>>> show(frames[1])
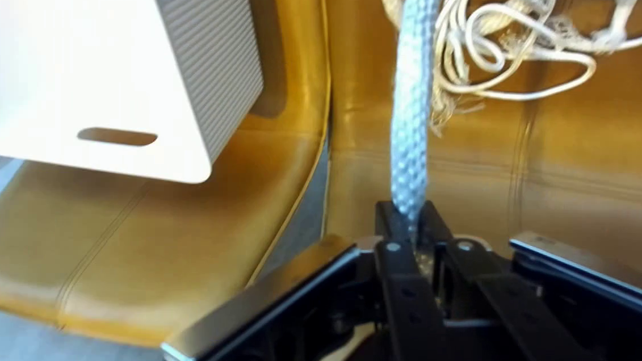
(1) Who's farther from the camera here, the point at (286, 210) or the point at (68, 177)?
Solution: the point at (68, 177)
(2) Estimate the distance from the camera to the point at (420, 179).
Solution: ~15.3 centimeters
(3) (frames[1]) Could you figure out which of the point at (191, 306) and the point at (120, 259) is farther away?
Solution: the point at (120, 259)
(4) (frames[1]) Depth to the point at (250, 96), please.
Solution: ~44.8 centimeters
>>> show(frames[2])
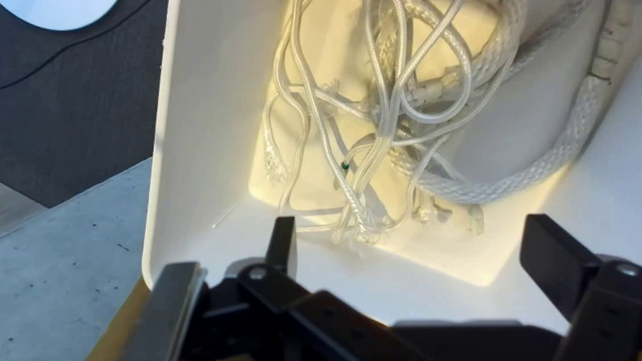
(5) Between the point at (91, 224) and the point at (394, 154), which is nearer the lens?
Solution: the point at (394, 154)
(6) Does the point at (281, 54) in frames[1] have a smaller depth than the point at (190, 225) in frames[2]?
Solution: nope
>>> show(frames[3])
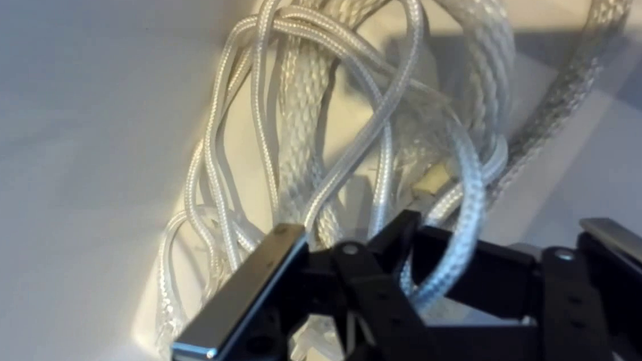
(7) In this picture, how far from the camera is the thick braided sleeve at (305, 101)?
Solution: ~21.2 centimeters
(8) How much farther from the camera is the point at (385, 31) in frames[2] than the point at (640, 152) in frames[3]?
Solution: 15.8 centimeters
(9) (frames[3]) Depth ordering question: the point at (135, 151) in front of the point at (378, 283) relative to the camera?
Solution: nope
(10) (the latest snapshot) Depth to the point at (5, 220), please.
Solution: ~18.3 centimeters
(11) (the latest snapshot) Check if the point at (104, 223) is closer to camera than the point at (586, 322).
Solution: nope
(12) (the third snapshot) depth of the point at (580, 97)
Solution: ~18.2 centimeters
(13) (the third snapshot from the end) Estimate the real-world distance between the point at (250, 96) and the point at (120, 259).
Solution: ~21.6 centimeters
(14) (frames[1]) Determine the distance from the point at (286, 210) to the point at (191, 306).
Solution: ~12.9 centimeters
